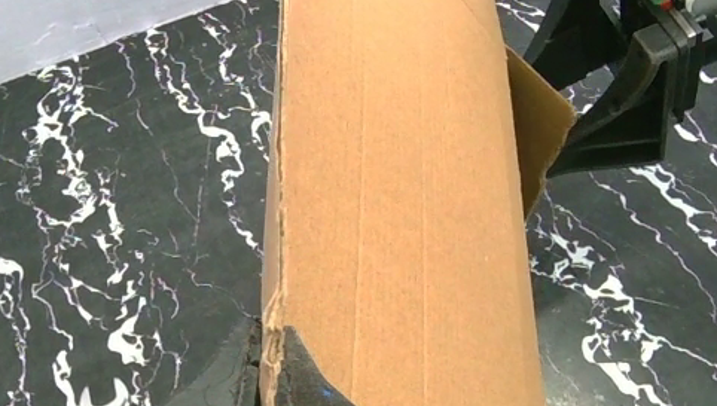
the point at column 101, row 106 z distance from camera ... 62.1 cm
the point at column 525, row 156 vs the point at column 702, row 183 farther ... The point at column 702, row 183
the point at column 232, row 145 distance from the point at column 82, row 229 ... 15.4 cm
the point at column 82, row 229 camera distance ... 53.4 cm
